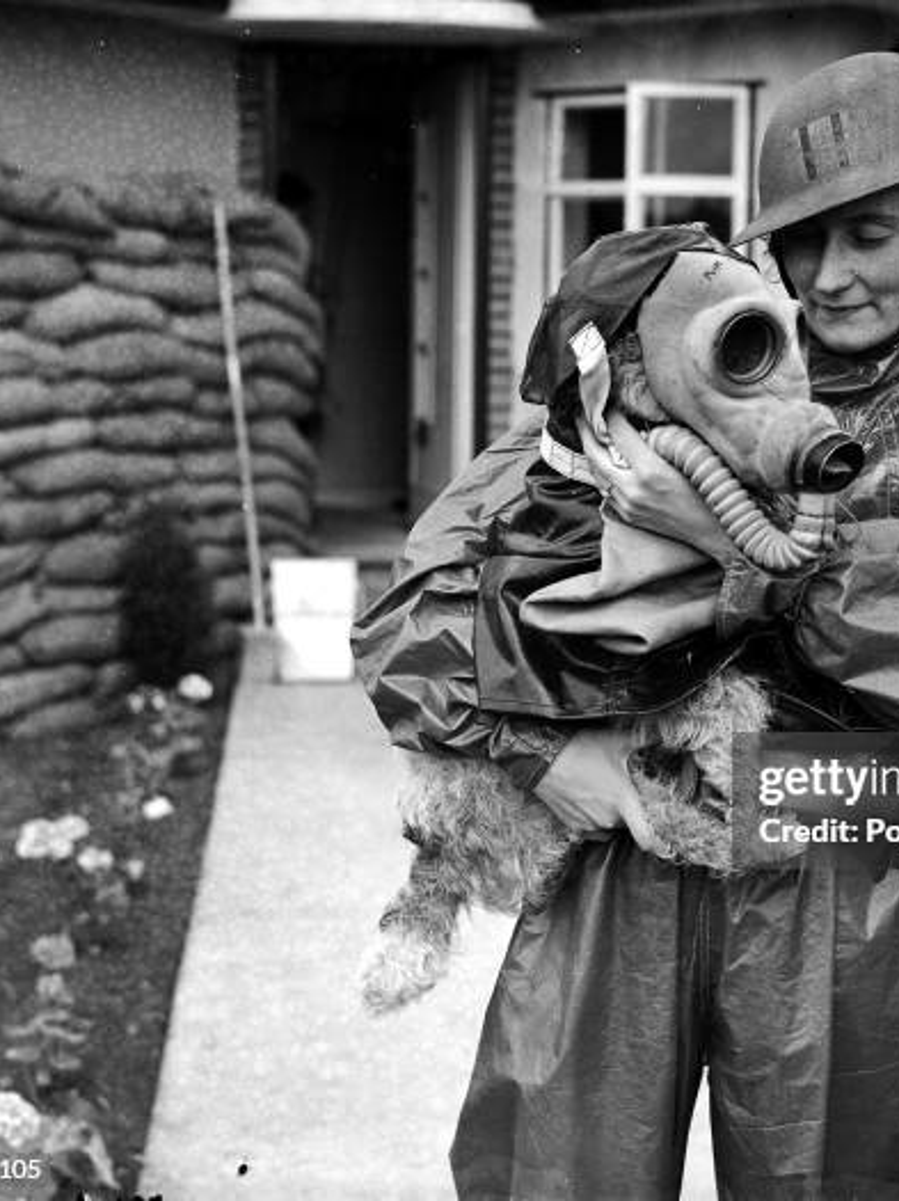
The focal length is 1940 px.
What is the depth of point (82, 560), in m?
6.461
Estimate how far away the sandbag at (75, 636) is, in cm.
627.7
